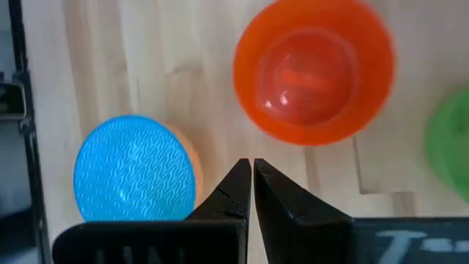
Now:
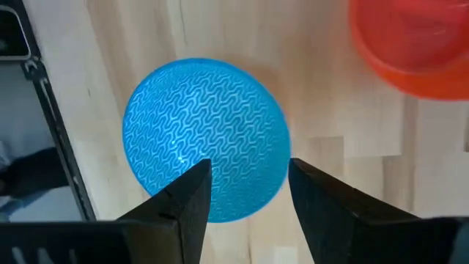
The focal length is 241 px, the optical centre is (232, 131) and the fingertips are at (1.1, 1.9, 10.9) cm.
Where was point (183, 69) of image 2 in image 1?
[125, 123]
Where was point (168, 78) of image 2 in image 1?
[114, 129]
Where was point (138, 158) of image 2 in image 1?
[84, 194]
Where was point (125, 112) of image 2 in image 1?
[78, 155]
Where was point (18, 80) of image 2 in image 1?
[13, 137]
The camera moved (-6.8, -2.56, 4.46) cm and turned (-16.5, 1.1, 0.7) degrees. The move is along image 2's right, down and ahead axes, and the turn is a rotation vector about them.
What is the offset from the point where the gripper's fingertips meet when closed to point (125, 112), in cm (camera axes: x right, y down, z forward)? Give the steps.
In image 1: (78, 155)
Lens distortion: small
Without the rotation = (78, 155) rotated by (16.5, -1.1, -0.7) degrees = (69, 87)
Disparity in x = 69 - 125 = -56 px
Pixels from centre = 69 - 232 = -163 px
Depth = (focal length * move right - pixels from centre * move ahead) / disparity = (241 * (-6.8) - (-163) * 4.46) / (-56) = (-1638.8 - (-726.98)) / (-56) = -911.82 / (-56) = 16.3 cm
Right of the camera = (x - centre x) * depth / focal length = (125 - 232) * 16.3 / 241 = -7.2 cm
Down from the camera = (y - centre y) * depth / focal length = (112 - 131) * 16.3 / 241 = -1.3 cm
Offset = (right, down, depth) - fingertips = (-7.2, -1.3, 16.3) - (1.1, 1.9, 10.9) = (-8.3, -3.2, 5.4) cm
Would the fingertips close on that exact spot? no
